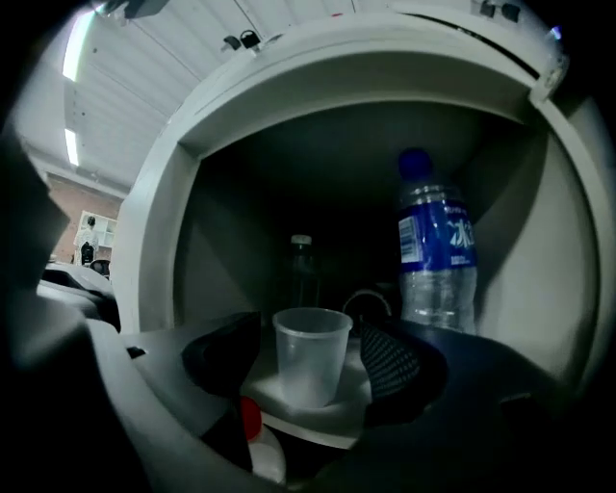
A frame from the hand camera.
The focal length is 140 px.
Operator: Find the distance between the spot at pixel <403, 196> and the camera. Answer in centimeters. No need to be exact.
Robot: 11 cm
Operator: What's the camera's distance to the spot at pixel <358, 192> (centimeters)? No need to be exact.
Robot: 18 cm
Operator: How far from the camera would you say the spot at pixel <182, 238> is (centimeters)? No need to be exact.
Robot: 9 cm
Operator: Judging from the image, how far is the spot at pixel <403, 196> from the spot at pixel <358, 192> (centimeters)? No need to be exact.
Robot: 8 cm
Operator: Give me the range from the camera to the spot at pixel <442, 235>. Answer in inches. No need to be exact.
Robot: 3 in
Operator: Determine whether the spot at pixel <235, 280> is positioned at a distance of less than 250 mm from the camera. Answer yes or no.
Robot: Yes
